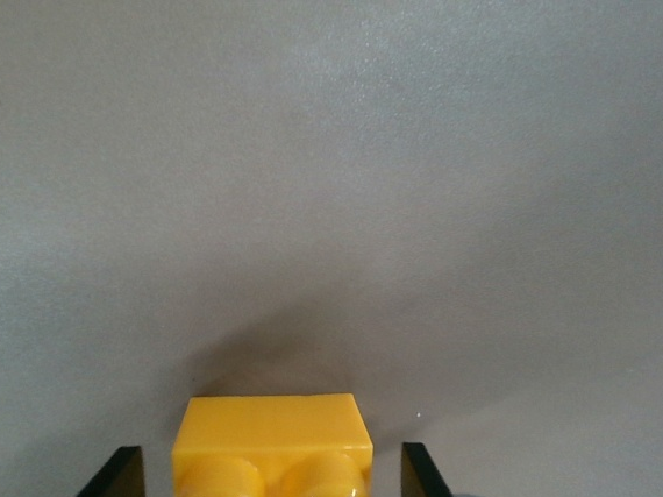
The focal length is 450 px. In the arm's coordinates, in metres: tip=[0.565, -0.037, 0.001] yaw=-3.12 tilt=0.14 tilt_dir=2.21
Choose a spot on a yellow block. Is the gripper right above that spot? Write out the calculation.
Yellow block: at (266, 464)
Spot straight below the gripper: (274, 454)
Offset right in the picture ≈ -0.003 m
Offset up in the picture ≈ 0.012 m (measured parallel to the ground, though from here the point appears below the landing spot)
Picture right, in the arm's axes = (cos(yaw), sin(yaw)) = (cos(-3.12), sin(-3.12)) = (-1.000, -0.022)
Picture up, in the arm's axes = (-sin(yaw), cos(yaw)) = (0.022, -1.000)
Move = offset right * picture right + offset up * picture up = -0.003 * (-1.000, -0.022) + 0.012 * (0.022, -1.000) = (0.003, -0.012) m
Goal = tip + move = (0.565, -0.037) + (0.003, -0.012) = (0.568, -0.049) m
Distance to move = sqrt(0.003^2 + (-0.012)^2) = 0.012 m
Lined up (within 0.02 m)? 0.012 < 0.02, so yes
